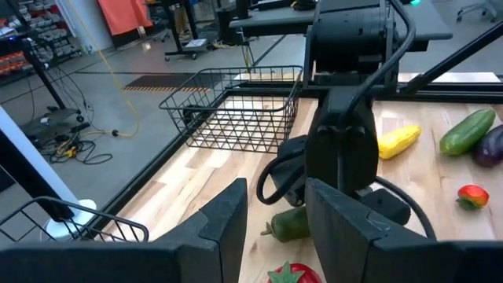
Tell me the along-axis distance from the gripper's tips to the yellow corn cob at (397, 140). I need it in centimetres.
34.7
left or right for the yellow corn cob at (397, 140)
right
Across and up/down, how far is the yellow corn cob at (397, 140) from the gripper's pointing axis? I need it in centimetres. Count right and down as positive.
(25.4, 9.8)
